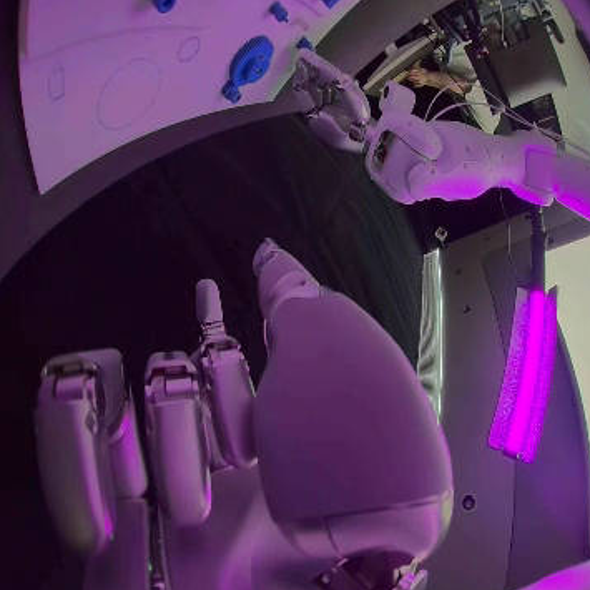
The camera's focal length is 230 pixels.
### How far into the scene is the surface at <285, 148>, counting from the camera? Tell me briefly.
Looks like 99 centimeters.

### Need depth of the surface at <451, 349> from the camera. Tell me briefly.
Looks like 168 centimeters.

### Estimate the distance from the camera to the surface at <309, 218>. Answer in a sentence.
The depth is 100 centimeters.

### From where this photo was taken, how far away is the surface at <394, 216>? Answer in a sentence.
The camera is 222 centimeters from the surface at <394, 216>.

### Compared with the surface at <449, 341>, is the surface at <462, 216> farther from the camera?
yes

### the depth at the surface at <97, 170>? Tell me briefly.
17 centimeters, roughly.

